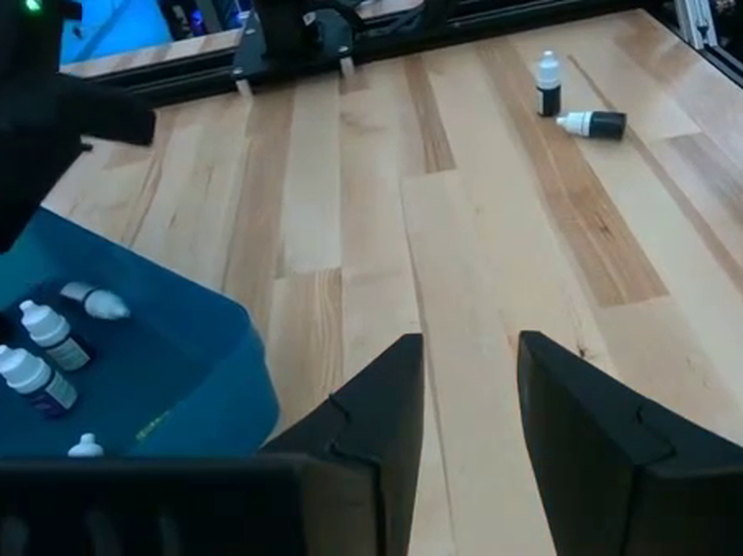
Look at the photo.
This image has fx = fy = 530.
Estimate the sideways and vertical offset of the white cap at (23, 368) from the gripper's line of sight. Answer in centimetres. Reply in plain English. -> Aligning the claw with the white cap at (23, 368) in the gripper's own frame takes 21.3 centimeters to the left and 8.3 centimeters down.
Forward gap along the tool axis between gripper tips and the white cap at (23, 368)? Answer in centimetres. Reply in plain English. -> The white cap at (23, 368) lies ahead of the gripper tips, along the gripper axis, by 13.3 centimeters.
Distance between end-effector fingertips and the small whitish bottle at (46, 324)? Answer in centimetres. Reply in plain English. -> The gap from the gripper tips to the small whitish bottle at (46, 324) is around 28.1 centimeters.
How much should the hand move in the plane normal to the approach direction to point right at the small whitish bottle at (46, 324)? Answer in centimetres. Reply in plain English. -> The sideways and vertical offset from the gripper's axis to the small whitish bottle at (46, 324) is 21.8 centimeters to the left and 7.3 centimeters down.
